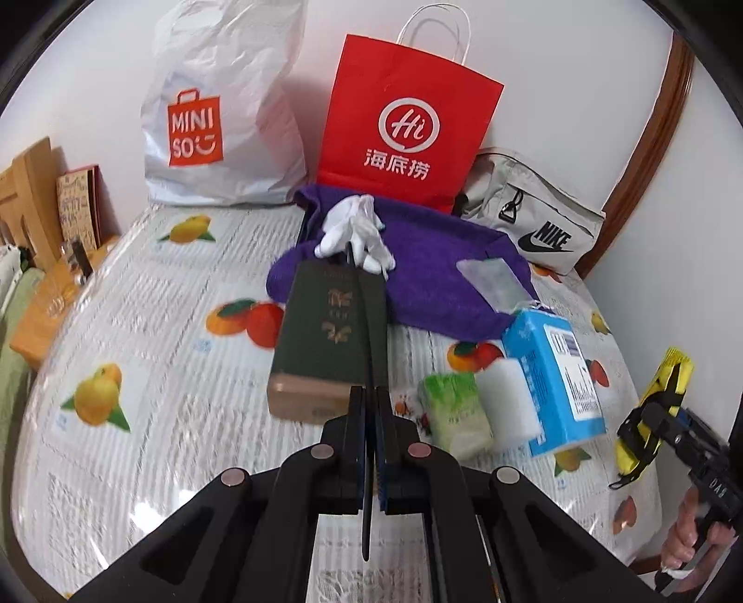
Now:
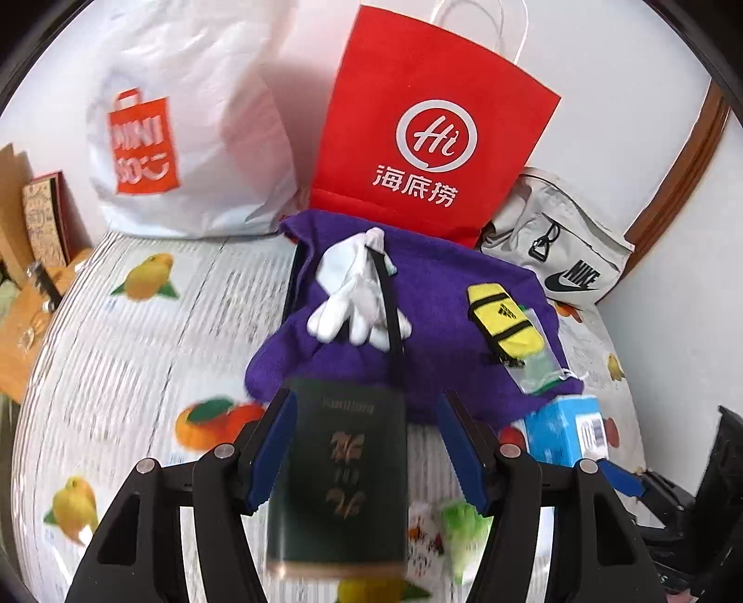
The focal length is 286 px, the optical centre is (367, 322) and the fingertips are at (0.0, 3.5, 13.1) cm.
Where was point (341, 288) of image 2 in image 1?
[339, 223]
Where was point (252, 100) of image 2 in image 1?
[276, 102]
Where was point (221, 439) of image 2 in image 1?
[243, 327]
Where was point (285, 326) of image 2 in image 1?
[299, 246]
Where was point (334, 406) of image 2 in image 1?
[331, 276]
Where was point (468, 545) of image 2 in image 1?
[451, 418]
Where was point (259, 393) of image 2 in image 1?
[277, 288]
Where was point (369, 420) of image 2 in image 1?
[355, 284]
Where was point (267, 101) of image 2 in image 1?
[285, 103]
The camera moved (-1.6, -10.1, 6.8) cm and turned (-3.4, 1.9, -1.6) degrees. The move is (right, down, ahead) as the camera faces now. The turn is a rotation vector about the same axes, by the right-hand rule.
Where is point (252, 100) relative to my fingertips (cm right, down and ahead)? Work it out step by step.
Same point in image 1: (276, 102)
Lens distortion: too large to triangulate
Estimated depth ~ 16.7 cm
Right of the camera ~ -9.4 cm
Down from the camera ~ -18.1 cm
From the fingertips = (right, down, depth) - fingertips = (-9.4, -18.1, 16.7) - (0.0, 3.5, 13.1) = (-9.4, -21.6, 3.6) cm
Would the fingertips close on that exact spot? no
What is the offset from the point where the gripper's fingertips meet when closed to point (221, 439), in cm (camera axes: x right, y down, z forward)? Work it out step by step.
Same point in image 1: (243, 327)
Lens distortion: too large to triangulate
Estimated depth ~ 17.9 cm
Right of the camera ~ -10.8 cm
Down from the camera ~ 8.7 cm
From the fingertips = (right, down, depth) - fingertips = (-10.8, 8.7, 17.9) - (0.0, 3.5, 13.1) = (-10.8, 5.2, 4.8) cm
Would the fingertips close on that exact spot? no
